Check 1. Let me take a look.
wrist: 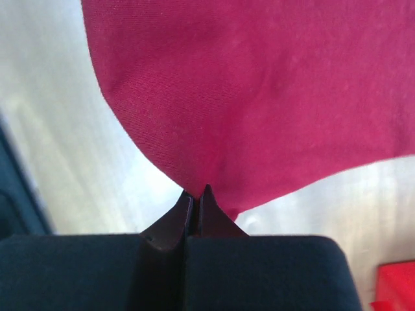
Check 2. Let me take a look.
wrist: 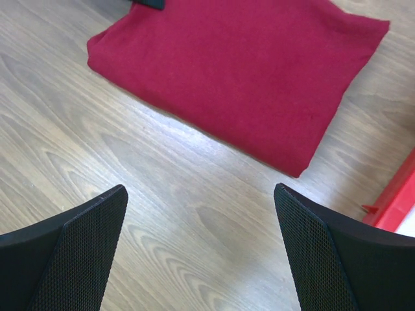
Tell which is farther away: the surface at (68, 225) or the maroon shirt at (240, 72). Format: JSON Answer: {"estimate": "maroon shirt at (240, 72)"}
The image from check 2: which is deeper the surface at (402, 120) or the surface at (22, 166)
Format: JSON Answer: {"estimate": "surface at (22, 166)"}
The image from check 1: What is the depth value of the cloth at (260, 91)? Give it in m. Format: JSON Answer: {"estimate_m": 0.186}
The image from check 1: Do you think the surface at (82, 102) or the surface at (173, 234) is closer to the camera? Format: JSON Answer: {"estimate": "surface at (173, 234)"}
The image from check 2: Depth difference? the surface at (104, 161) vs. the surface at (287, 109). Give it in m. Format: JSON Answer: {"estimate_m": 0.062}
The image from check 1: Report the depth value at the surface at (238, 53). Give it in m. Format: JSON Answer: {"estimate_m": 0.174}
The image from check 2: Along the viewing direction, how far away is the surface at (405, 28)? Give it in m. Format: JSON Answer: {"estimate_m": 0.280}
